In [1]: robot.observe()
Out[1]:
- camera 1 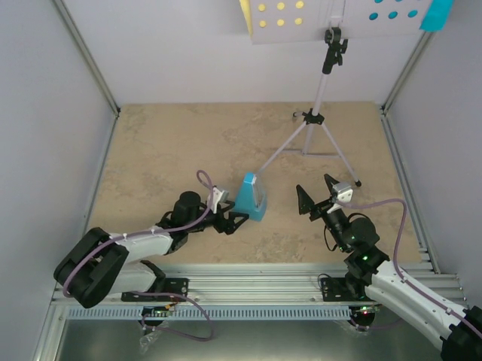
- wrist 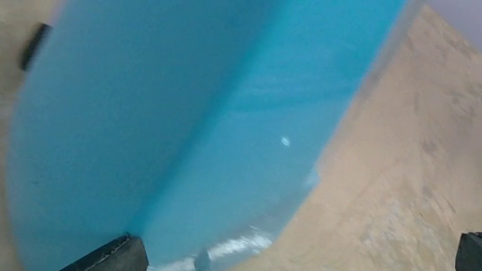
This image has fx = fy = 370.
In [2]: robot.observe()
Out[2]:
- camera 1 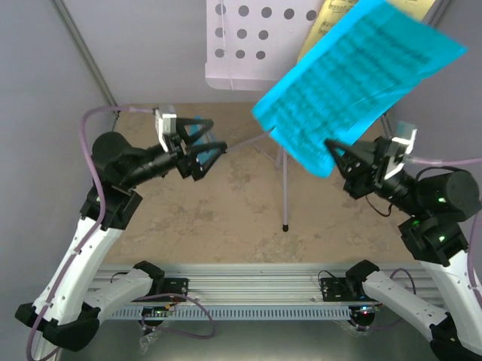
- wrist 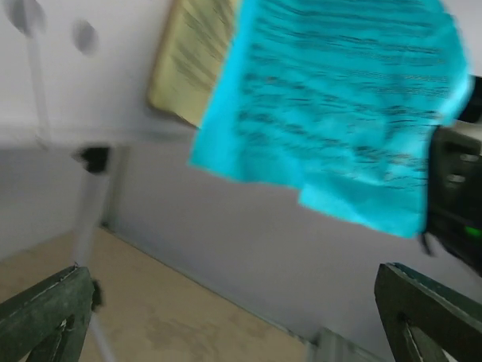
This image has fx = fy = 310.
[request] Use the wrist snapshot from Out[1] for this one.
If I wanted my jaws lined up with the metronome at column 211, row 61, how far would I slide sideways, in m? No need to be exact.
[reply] About 0.02 metres left.
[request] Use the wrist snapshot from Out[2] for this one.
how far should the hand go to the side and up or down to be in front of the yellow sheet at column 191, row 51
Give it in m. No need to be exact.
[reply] 0.04 metres left and 0.05 metres up to line up with the yellow sheet at column 191, row 51.
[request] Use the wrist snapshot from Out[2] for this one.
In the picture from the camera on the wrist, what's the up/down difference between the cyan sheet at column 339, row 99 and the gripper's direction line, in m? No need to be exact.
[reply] I'd say 0.02 metres up.
